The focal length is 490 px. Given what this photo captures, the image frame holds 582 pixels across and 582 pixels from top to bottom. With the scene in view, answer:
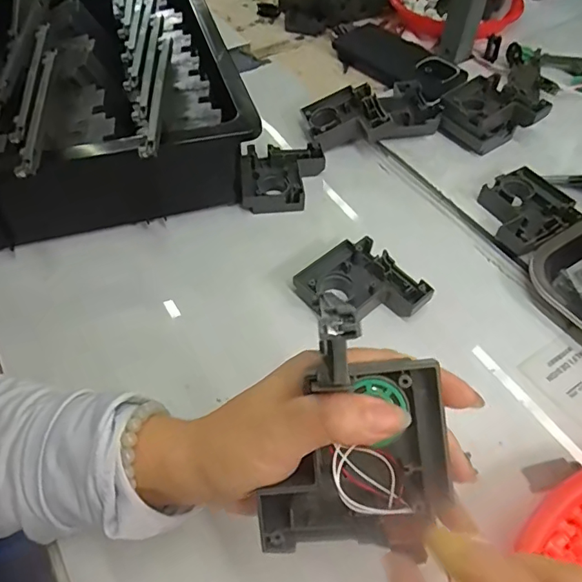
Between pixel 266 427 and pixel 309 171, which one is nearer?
pixel 266 427

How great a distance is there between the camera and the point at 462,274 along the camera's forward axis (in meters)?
0.41

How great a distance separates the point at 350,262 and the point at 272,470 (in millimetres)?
236

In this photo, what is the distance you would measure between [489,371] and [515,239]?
128 millimetres

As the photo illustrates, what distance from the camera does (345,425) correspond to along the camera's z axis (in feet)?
0.61

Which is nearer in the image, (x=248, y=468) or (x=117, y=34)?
(x=248, y=468)

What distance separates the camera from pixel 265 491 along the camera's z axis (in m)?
0.21

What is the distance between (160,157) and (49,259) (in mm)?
139

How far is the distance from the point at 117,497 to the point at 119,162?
0.24 metres

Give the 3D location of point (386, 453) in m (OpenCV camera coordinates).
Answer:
(0.044, 0.075, 0.224)

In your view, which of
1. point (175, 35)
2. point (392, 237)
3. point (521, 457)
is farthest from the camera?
point (175, 35)

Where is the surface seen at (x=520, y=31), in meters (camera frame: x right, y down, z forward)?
(0.318, -0.359, 0.675)

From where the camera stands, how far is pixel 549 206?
449 millimetres

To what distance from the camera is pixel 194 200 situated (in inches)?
17.46

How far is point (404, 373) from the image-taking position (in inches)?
7.98

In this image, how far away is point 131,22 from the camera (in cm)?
44.2

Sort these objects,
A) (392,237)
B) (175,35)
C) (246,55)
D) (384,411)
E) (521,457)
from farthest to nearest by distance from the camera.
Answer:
(246,55), (175,35), (392,237), (521,457), (384,411)

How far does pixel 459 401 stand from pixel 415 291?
0.17 m

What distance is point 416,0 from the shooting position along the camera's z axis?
70.3 centimetres

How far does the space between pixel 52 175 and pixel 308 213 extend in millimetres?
215

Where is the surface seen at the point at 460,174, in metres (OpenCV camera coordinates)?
(0.172, -0.118, 0.494)

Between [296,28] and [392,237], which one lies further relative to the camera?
[296,28]

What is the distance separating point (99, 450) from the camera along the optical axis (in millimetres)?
234
